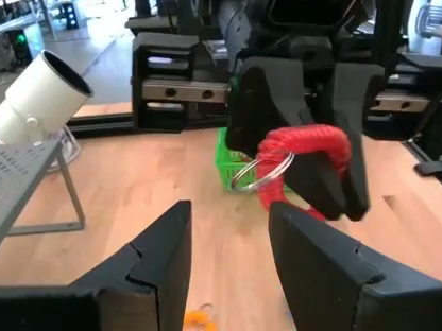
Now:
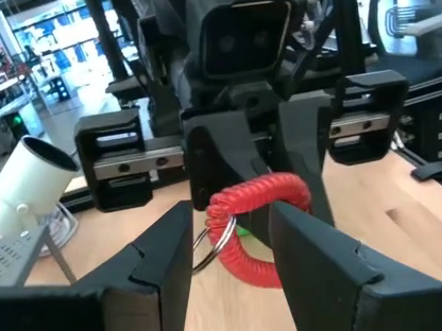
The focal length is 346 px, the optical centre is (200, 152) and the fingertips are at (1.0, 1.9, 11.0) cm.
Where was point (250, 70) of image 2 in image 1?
[313, 24]
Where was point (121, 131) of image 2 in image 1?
[175, 55]
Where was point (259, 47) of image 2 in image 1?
[331, 2]
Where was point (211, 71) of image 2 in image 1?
[275, 16]
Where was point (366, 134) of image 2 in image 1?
[399, 114]
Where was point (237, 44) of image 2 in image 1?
out of view
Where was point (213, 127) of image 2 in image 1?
[269, 71]
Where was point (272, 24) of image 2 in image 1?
out of view
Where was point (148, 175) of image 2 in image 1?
[186, 106]
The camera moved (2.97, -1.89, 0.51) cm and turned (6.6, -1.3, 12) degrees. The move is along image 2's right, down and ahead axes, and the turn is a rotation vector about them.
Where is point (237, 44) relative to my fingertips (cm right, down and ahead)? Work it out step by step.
Same point in image 1: out of view, so can't triangulate
Estimated depth ≈ 17.0 cm
Right of the camera = (x - centre x) × depth / focal length = (237 - 200) × 17.0 / 346 = 1.8 cm
Down from the camera = (y - centre y) × depth / focal length = (44 - 152) × 17.0 / 346 = -5.3 cm
From the fingertips = (right, down, depth) - fingertips = (1.8, -5.3, 17.0) - (1.0, 1.9, 11.0) = (0.8, -7.2, 6.0) cm
Between the fingers? no
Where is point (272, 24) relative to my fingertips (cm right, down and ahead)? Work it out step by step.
Same point in image 1: out of view, so can't triangulate
Estimated depth ≈ 16.6 cm
Right of the camera = (x - centre x) × depth / focal length = (272 - 200) × 16.6 / 346 = 3.5 cm
Down from the camera = (y - centre y) × depth / focal length = (24 - 152) × 16.6 / 346 = -6.1 cm
From the fingertips = (right, down, depth) - fingertips = (3.5, -6.1, 16.6) - (1.0, 1.9, 11.0) = (2.5, -8.0, 5.6) cm
Between the fingers? no
